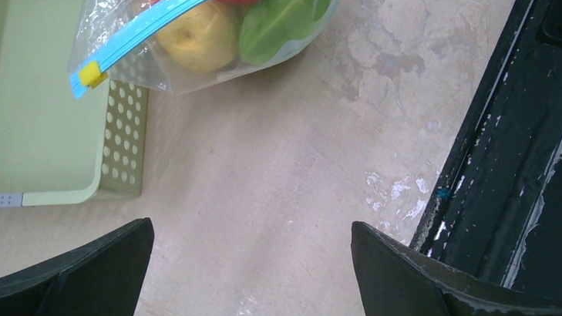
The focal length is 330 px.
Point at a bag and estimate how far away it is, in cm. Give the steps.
Pixel: (175, 39)
Edges: (74, 42), (310, 42)
Apparent size = 310 - 74 = 236 px
Real size ≈ 16.7 cm
Distance from the camera = focal length * real size / apparent size = 330 * 16.7 / 236 = 23.4 cm
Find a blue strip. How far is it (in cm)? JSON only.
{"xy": [148, 25], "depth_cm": 17.5}
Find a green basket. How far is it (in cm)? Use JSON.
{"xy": [37, 148], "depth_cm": 35.9}
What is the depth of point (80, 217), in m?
0.338
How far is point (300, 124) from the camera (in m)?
0.328
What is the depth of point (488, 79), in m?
0.311
